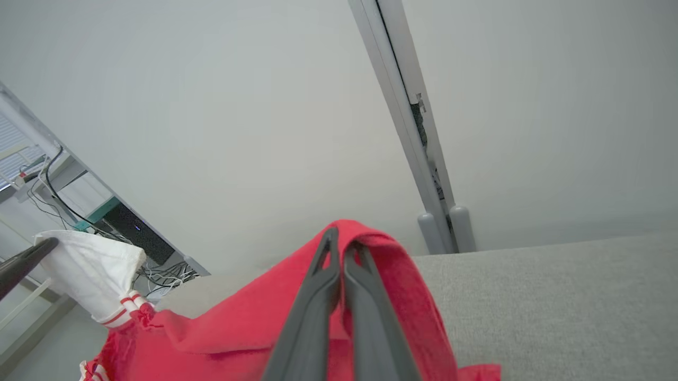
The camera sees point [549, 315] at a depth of 23.5 centimeters.
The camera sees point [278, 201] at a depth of 70.0 centimeters.
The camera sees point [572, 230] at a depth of 50.3 centimeters.
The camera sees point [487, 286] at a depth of 28.8 centimeters.
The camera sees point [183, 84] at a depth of 56.3 centimeters.
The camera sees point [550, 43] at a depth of 34.6 centimeters.
